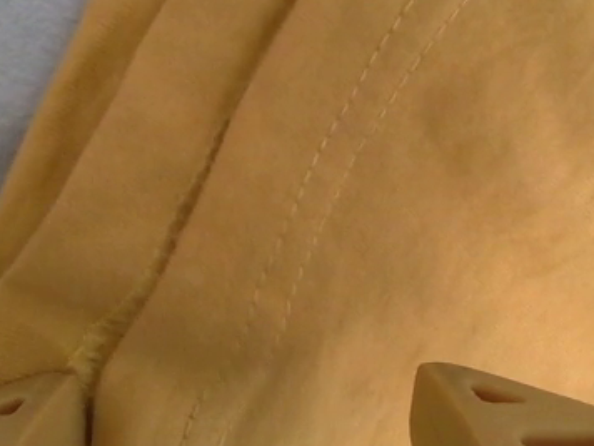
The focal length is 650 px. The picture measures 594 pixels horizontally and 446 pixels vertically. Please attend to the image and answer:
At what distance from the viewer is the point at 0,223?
3.25 inches

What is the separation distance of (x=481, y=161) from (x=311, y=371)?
45 millimetres

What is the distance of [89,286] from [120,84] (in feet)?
0.09

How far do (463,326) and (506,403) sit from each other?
0.131 ft

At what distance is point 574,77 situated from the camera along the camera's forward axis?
0.375ft

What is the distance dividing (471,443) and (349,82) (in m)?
0.05

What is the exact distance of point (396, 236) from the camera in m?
0.11

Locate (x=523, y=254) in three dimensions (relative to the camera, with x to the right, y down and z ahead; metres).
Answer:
(0.041, 0.005, 0.123)

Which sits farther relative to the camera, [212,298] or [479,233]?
[479,233]

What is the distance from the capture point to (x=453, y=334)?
12.2 cm

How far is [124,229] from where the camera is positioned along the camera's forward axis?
0.09 metres

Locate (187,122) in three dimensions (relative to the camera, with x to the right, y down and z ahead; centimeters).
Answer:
(-1.5, -1.4, 8.9)

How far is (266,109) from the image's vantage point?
0.09 m

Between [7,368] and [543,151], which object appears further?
[543,151]

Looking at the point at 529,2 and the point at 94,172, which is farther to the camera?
the point at 529,2

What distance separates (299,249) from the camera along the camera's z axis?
3.92 inches

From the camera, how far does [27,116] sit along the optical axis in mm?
81

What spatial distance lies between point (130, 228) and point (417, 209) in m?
0.05

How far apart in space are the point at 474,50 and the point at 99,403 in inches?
3.09

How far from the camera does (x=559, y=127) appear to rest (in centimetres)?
11.7

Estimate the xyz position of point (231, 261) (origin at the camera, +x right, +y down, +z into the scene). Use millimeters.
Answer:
(-10, 5, 95)
